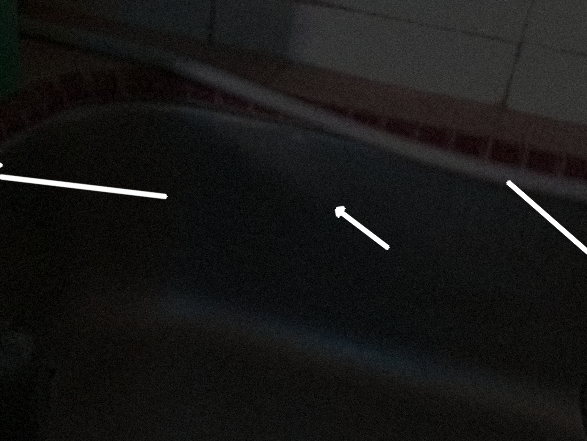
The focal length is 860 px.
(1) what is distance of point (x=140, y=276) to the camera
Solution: Around 0.511 m.
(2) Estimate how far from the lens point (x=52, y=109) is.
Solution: Its depth is about 0.451 m.
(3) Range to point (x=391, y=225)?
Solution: Looks like 0.477 m.
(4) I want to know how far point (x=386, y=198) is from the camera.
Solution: That's 0.471 m.
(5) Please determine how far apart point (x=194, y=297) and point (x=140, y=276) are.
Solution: They're about 0.035 m apart.
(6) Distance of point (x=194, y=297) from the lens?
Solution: Approximately 0.520 m.
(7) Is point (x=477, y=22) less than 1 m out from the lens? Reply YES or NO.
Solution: YES
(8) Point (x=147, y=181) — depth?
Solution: Estimated at 0.488 m.
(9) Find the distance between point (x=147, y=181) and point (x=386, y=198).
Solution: They're about 0.136 m apart.
